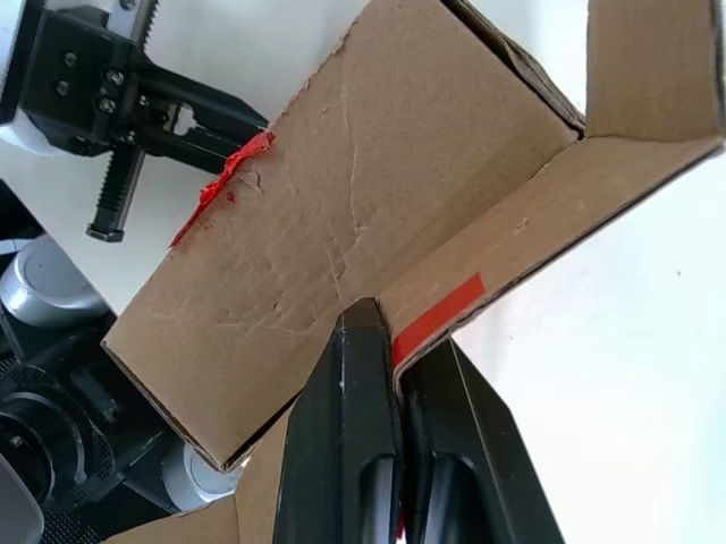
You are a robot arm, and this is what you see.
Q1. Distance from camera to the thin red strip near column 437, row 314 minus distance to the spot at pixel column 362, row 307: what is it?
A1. approx. -0.026 m

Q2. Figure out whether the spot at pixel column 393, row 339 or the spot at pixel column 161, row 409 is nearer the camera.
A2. the spot at pixel column 393, row 339

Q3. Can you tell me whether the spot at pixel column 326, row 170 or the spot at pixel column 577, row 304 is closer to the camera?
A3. the spot at pixel column 326, row 170

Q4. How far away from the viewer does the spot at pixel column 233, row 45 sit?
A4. approx. 0.220 m

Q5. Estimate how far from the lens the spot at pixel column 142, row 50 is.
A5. approx. 0.163 m

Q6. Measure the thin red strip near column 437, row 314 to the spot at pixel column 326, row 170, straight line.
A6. approx. 0.055 m

